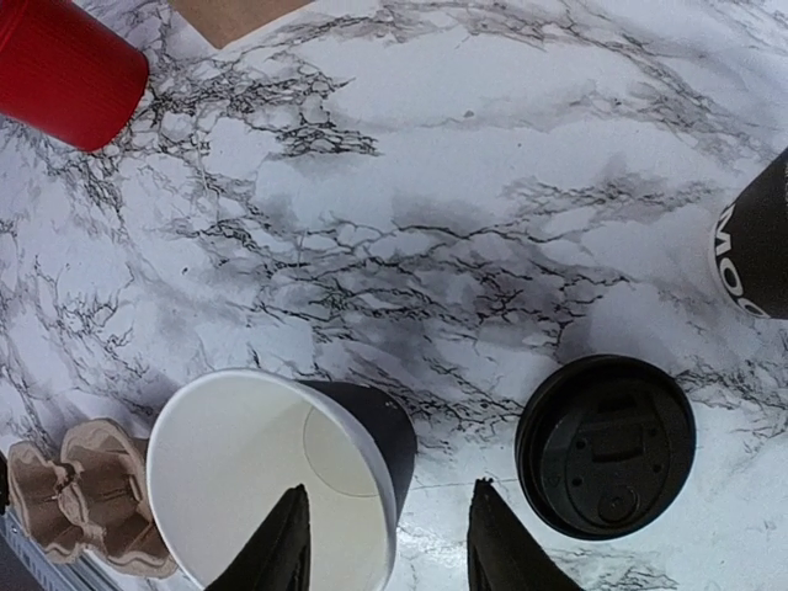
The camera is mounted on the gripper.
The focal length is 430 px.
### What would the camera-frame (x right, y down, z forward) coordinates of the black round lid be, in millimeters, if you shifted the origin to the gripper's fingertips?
(93, 7, 63)

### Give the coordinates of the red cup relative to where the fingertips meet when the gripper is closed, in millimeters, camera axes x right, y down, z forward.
(-231, -209, 134)

